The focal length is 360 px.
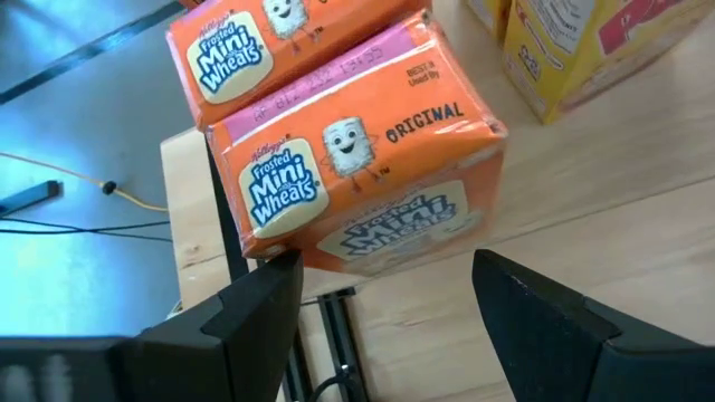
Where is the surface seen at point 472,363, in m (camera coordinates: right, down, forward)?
(0.098, 0.139, 0.314)

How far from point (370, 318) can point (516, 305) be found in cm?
27.9

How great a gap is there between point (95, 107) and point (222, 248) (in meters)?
1.814

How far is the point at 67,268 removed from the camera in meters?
1.575

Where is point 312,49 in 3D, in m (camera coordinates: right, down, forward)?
(-0.012, -0.038, 0.089)

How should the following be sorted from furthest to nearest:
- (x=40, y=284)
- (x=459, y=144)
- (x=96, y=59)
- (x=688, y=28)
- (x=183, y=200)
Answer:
(x=96, y=59) → (x=40, y=284) → (x=183, y=200) → (x=688, y=28) → (x=459, y=144)

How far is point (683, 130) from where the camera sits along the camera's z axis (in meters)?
0.172

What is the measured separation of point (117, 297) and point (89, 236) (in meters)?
0.328

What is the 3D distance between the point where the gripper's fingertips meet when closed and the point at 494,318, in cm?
3.2

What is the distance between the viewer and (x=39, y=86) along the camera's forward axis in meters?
1.870

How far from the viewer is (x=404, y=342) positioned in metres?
0.333

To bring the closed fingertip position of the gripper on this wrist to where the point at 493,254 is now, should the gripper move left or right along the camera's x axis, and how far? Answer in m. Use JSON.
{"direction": "right", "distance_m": 0.028}

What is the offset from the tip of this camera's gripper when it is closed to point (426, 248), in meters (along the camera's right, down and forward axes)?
(0.021, 0.002, 0.060)

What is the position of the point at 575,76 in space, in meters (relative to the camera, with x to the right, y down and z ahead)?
(0.089, -0.053, 0.148)

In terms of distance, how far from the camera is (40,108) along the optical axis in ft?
6.001

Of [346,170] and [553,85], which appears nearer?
[346,170]

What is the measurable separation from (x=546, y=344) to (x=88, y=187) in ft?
6.650

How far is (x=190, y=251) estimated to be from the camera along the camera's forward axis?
41.4cm

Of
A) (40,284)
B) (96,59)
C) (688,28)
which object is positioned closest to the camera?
(688,28)

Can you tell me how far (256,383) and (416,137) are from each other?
61 millimetres

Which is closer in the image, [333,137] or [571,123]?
[333,137]

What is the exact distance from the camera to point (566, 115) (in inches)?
7.42

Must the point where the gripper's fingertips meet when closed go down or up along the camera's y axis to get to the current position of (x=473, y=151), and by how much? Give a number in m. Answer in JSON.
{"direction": "up", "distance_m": 0.031}

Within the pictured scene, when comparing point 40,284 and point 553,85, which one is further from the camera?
point 40,284

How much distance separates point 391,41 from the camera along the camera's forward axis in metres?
0.086

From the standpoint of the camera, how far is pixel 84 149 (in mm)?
1702

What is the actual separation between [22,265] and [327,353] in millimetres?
2025
